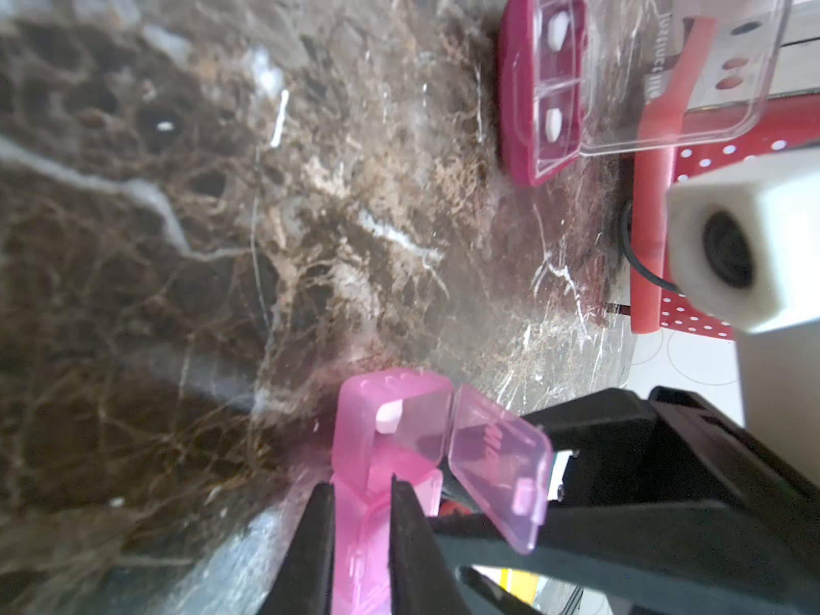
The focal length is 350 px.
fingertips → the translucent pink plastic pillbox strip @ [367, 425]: 21mm
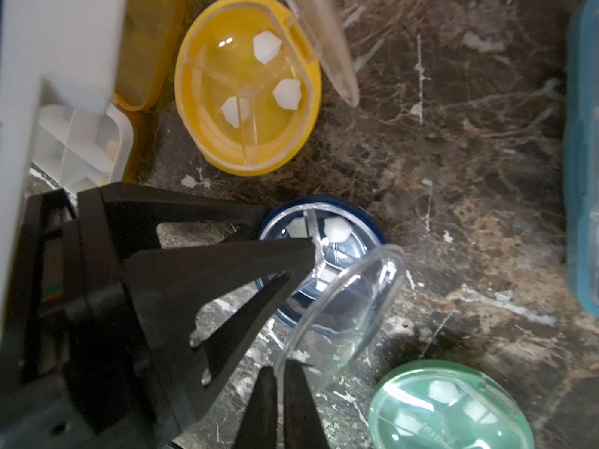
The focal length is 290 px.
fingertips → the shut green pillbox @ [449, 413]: 120mm
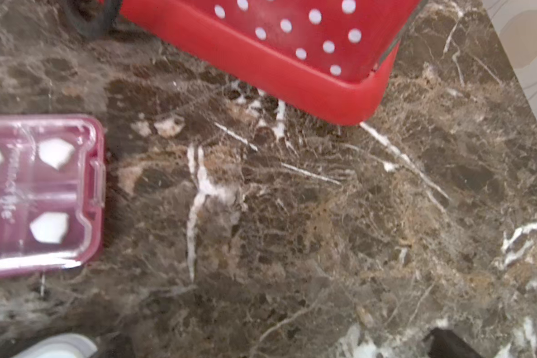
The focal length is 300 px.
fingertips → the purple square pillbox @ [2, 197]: 147mm
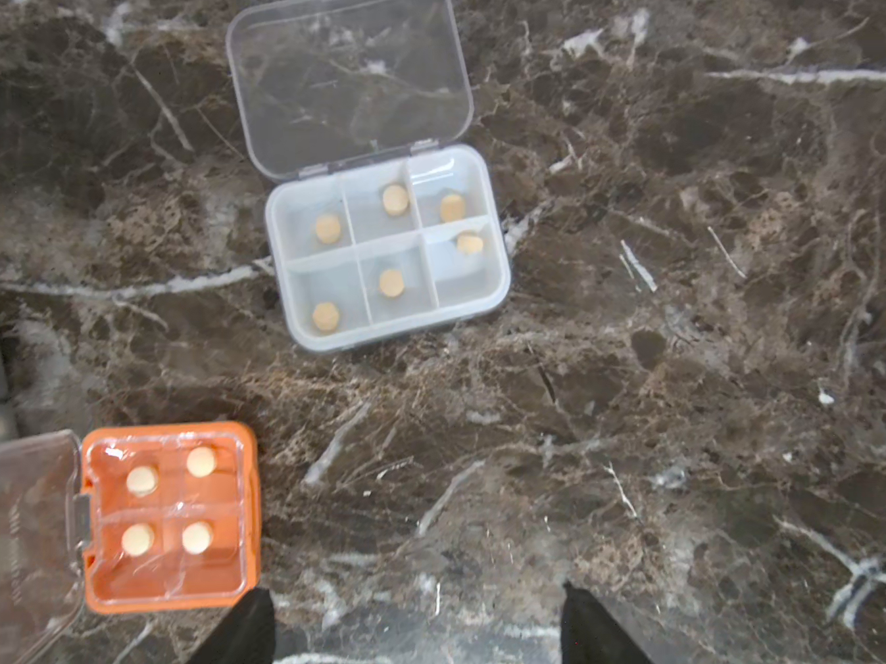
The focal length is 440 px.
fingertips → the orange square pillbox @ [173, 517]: 133mm
